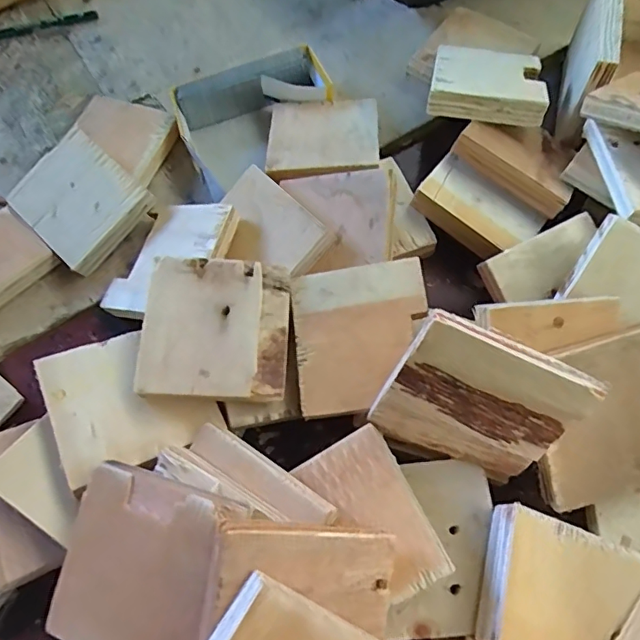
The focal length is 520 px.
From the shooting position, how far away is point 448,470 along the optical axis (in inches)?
11.99

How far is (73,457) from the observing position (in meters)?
0.281

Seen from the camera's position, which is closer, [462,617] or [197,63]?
[462,617]

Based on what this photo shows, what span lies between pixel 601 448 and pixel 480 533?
0.276 ft

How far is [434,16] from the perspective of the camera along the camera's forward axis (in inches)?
20.10

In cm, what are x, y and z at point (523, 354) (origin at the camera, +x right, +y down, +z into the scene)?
(9.8, 1.7, 25.1)

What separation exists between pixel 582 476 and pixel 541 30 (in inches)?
16.68

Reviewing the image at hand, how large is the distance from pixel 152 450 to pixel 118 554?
0.194 feet

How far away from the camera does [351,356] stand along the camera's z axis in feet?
1.050

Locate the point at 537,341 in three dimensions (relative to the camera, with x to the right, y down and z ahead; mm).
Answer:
(124, 13, 298)

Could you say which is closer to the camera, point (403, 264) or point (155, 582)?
point (155, 582)

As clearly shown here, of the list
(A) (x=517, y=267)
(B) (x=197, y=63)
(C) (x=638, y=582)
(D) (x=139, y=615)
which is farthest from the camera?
(B) (x=197, y=63)

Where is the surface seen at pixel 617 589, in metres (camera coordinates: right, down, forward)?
(0.154, 0.140, 0.269)

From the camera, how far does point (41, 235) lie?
398 mm

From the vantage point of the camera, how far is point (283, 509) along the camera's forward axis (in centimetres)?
26.6

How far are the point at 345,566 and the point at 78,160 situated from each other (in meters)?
0.352

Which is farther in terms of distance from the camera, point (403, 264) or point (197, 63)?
point (197, 63)

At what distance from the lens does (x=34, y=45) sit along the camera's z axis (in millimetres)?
500

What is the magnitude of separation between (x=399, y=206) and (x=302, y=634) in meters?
0.292

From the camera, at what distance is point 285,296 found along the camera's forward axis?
0.332 metres

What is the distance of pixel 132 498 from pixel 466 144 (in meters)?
0.319

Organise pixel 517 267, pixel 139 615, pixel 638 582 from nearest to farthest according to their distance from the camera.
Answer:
pixel 139 615 → pixel 638 582 → pixel 517 267

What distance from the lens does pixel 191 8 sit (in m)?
0.534
